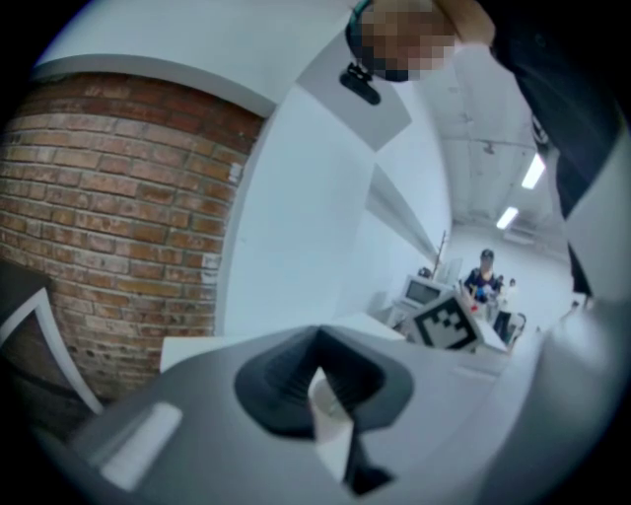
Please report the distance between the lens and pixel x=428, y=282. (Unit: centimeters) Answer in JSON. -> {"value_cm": 104.8}
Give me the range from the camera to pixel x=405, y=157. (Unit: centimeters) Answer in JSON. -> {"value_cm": 80.1}
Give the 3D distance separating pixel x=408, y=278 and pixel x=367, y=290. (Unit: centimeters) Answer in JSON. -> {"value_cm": 40.4}
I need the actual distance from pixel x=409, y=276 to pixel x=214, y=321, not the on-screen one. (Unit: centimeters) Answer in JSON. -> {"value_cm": 140.2}
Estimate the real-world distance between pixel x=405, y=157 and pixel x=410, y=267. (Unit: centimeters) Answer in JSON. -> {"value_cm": 157.0}
